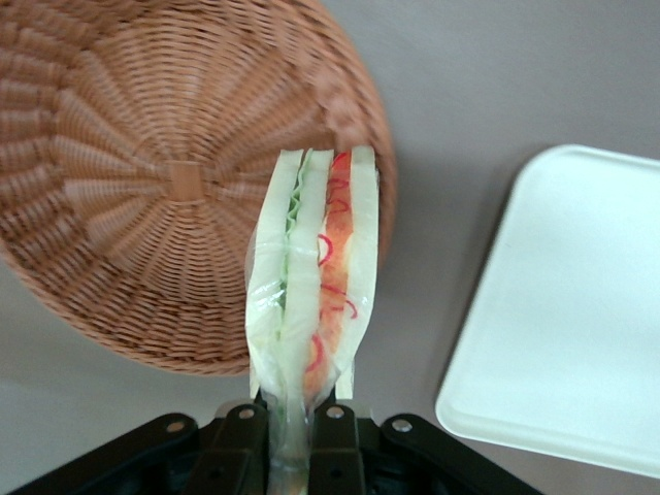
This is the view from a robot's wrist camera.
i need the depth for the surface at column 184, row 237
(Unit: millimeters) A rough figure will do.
315
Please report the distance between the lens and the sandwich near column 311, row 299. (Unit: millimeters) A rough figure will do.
145
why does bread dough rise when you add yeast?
yeast ferments sugars and gives off carbon dioxide, which gets trapped in the dough as bubbles.
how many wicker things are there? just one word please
one
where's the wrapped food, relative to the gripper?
between the gripper's jaws
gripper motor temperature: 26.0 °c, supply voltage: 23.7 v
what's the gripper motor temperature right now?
the gripper motor is at 26.0 °c.
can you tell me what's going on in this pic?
a black gripper is holding a wrapped sandwich over a grey surface, with a round wicker basket on the left and a white tray on the right.
